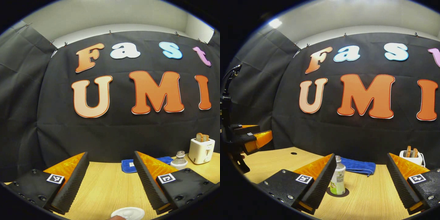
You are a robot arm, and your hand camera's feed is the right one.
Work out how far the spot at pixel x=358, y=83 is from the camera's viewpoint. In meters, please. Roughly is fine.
Approximately 0.54 metres

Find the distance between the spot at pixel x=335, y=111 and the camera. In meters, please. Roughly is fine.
Approximately 0.59 metres

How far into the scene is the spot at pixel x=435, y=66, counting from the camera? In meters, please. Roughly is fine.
Approximately 0.29 metres

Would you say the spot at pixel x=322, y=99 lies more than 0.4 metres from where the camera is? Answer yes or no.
Yes

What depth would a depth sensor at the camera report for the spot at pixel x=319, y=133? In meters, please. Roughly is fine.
Approximately 0.65 metres

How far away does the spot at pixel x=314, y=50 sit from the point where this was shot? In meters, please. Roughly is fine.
Approximately 0.87 metres

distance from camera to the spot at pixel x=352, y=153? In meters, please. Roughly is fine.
Approximately 0.53 metres

